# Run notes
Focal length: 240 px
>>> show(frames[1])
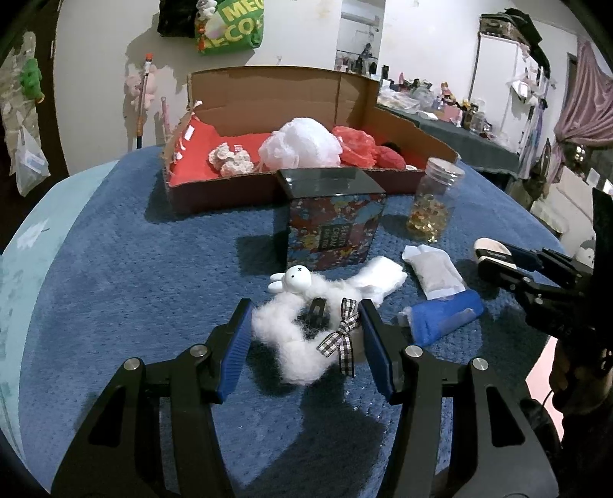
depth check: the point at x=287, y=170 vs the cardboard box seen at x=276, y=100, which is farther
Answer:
The cardboard box seen at x=276, y=100
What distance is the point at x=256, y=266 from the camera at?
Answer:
Approx. 6.6 in
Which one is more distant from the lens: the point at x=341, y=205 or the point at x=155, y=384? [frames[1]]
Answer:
The point at x=341, y=205
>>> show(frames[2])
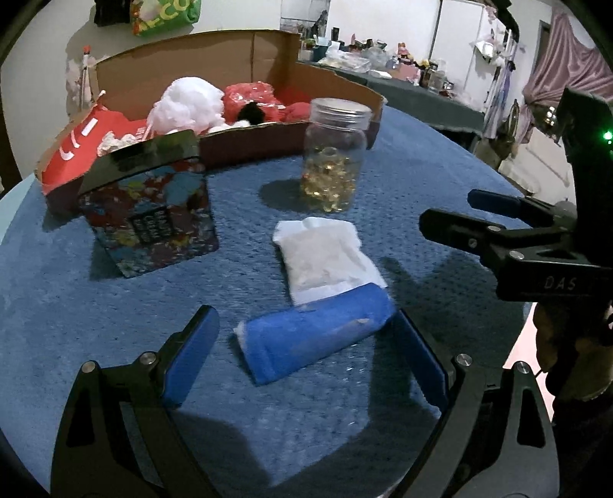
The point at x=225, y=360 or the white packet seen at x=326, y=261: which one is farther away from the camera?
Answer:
The white packet seen at x=326, y=261
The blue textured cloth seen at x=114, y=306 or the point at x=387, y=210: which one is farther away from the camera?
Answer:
The point at x=387, y=210
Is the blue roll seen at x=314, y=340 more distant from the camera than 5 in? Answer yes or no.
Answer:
No
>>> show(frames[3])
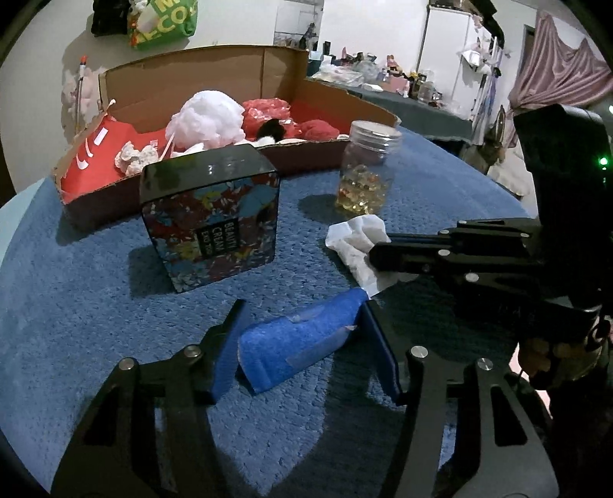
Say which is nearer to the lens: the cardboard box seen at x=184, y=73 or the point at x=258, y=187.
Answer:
The point at x=258, y=187
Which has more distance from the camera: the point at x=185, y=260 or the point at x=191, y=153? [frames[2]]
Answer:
The point at x=185, y=260
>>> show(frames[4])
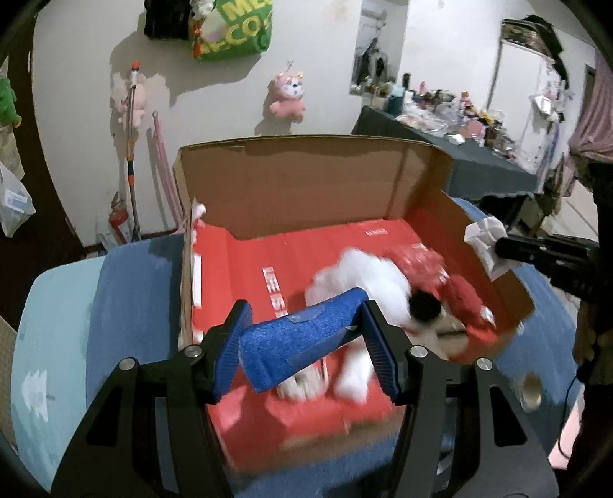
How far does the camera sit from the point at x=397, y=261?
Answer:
Approx. 9.5 in
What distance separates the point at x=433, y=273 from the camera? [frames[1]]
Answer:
Approx. 6.6 in
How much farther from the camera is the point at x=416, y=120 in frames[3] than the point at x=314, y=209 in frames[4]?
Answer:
25.3 in
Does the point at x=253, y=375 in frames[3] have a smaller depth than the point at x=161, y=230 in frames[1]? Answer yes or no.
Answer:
Yes
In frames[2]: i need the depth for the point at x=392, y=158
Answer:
Approx. 9.9 in
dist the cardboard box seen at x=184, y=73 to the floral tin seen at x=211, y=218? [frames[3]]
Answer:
Approx. 13.7 in
